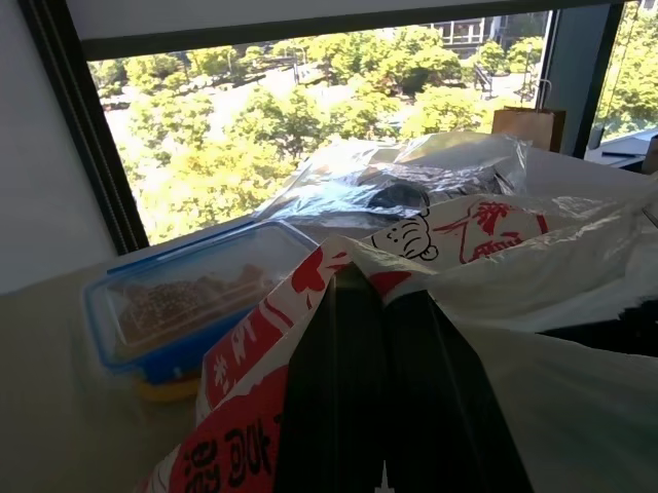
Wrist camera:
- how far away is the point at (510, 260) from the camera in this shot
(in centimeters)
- 9.1 cm.
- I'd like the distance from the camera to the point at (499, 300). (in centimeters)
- 9.1 cm.
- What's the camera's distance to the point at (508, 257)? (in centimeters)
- 9.2 cm.
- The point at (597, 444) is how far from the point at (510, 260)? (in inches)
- 2.6 in.
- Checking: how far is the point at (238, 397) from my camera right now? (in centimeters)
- 9.9 cm.
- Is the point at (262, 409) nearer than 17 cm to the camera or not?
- Yes.
